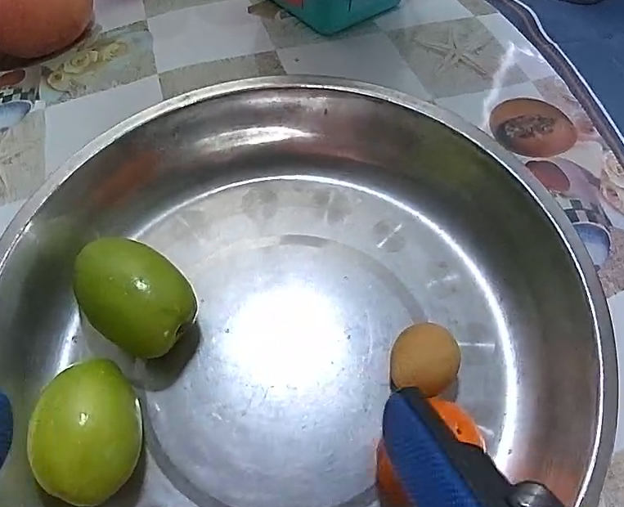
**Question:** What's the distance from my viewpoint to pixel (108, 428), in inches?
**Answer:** In camera coordinates, pixel (108, 428) has a depth of 5.6 inches.

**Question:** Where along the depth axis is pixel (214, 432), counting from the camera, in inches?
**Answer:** In camera coordinates, pixel (214, 432) has a depth of 6.8 inches.

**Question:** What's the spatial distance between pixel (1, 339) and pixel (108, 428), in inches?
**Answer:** The distance separating pixel (1, 339) and pixel (108, 428) is roughly 2.4 inches.

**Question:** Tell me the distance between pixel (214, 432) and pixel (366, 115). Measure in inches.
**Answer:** Pixel (214, 432) and pixel (366, 115) are 5.5 inches apart.

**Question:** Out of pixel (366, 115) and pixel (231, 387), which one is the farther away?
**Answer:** Of pixel (366, 115) and pixel (231, 387), the one sitting further away is pixel (366, 115).

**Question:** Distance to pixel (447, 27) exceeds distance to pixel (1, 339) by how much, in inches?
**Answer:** Relative to the camera, pixel (447, 27) is deeper than pixel (1, 339) by 4.7 inches.

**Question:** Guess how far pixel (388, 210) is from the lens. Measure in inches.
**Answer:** From the look of it, pixel (388, 210) is 8.4 inches from the camera.

